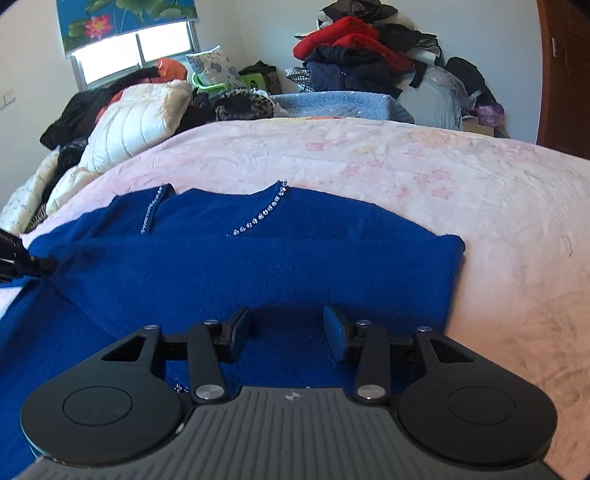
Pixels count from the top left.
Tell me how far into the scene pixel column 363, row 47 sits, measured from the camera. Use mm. 1020 mm
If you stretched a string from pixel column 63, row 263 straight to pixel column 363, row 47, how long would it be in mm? 1382 mm
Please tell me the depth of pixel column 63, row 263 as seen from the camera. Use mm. 222 mm
